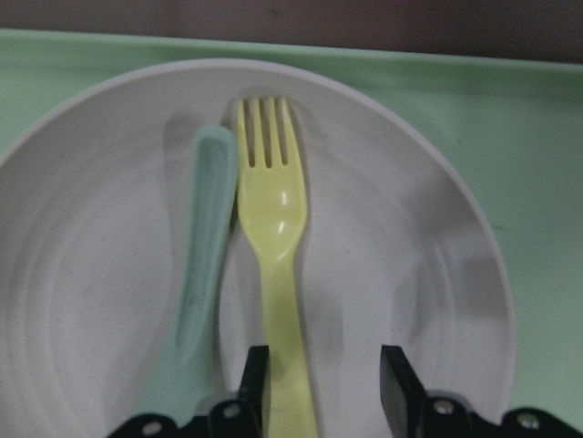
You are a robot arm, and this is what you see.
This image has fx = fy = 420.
* **estimated depth of the spot at pixel (326, 68) (cm):** 16.0
* **depth at the spot at pixel (71, 188) (cm):** 15.4
* **the spot at pixel (383, 33) distance from viewpoint (cm):** 16.3
* **the spot at pixel (282, 315) range from camera (cm):** 16.1
